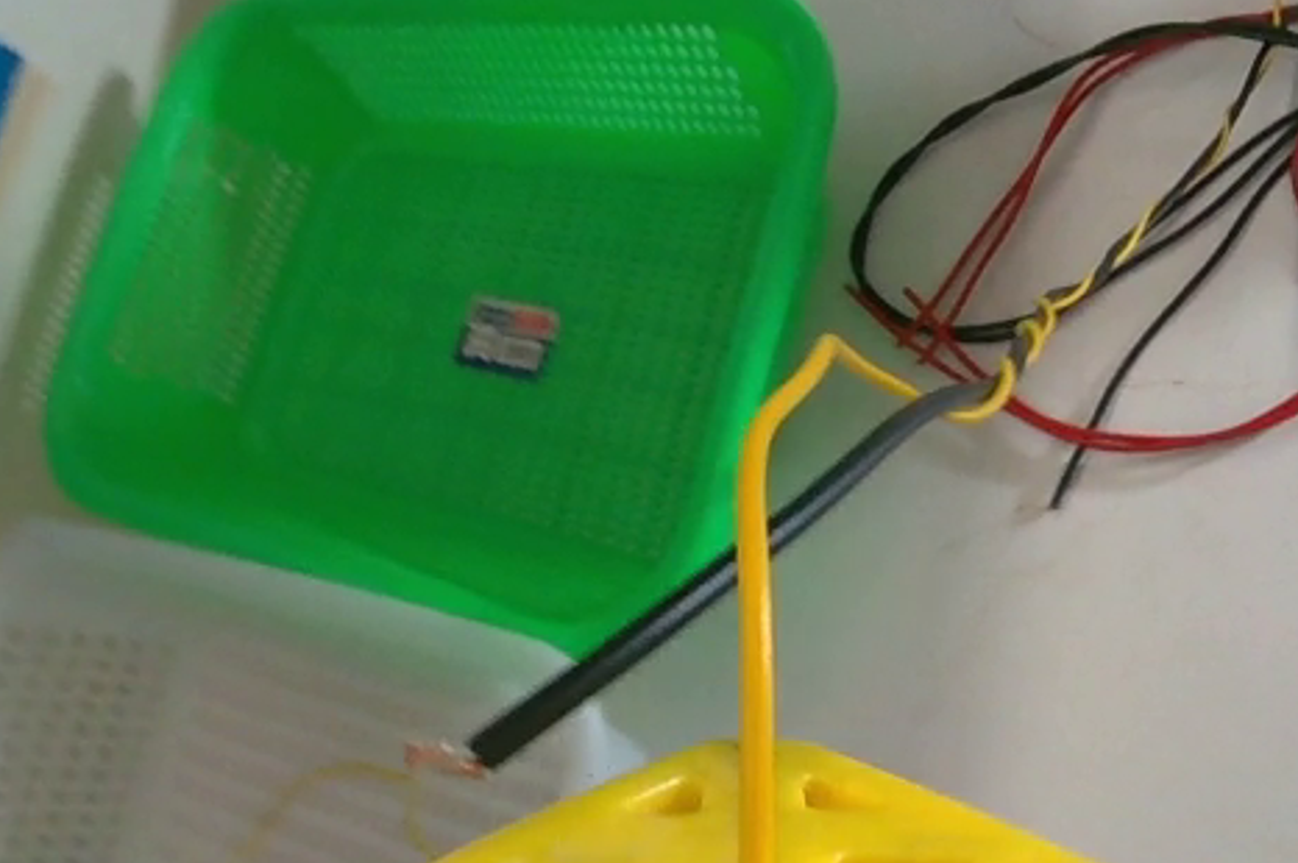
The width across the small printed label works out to 3.4 centimetres.
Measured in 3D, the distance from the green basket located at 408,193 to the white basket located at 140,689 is 28.5 centimetres.
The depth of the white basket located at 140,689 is 54.1 centimetres.
